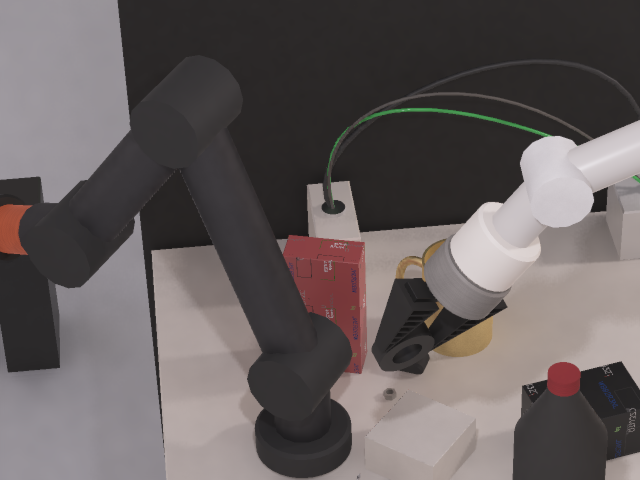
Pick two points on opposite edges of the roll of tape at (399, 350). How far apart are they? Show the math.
True size ≈ 5.9 cm
Edges: (376, 360), (432, 337)
Size in pixels = sqrt((432 - 376)^2 + (360 - 337)^2) = 61 px
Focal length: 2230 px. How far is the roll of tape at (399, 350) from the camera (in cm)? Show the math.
Distance = focal length * true size / size in pixels = 2230 * 5.9 / 61 = 215.7 cm
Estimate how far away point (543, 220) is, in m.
2.01
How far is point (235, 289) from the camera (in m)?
2.29
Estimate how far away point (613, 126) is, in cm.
266.3
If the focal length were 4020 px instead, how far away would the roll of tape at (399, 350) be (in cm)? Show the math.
Distance = focal length * true size / size in pixels = 4020 * 5.9 / 61 = 388.8 cm
